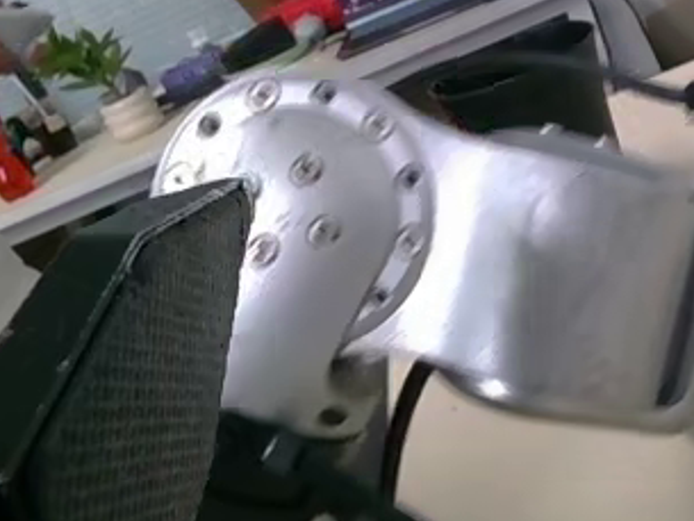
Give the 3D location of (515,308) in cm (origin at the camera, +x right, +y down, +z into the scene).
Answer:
(3.2, 0.9, 16.9)

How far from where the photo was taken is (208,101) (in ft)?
0.71

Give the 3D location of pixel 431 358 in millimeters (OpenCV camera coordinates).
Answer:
(17, 19, 181)

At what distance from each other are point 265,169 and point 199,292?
0.380 feet

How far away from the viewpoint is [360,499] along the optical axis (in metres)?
0.21

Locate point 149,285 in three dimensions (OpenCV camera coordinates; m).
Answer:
(-0.016, 0.002, 0.079)

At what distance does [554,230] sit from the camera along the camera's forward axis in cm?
16.6

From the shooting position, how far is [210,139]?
0.700 feet

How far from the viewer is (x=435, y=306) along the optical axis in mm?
183

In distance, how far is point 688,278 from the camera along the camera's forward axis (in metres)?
0.17

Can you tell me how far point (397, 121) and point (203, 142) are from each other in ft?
0.15

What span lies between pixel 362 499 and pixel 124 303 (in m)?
0.15

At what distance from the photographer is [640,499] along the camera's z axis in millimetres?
297

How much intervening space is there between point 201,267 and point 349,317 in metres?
0.11

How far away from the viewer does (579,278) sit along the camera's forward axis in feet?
0.54

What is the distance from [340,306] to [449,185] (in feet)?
0.11

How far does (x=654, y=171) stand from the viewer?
165 millimetres
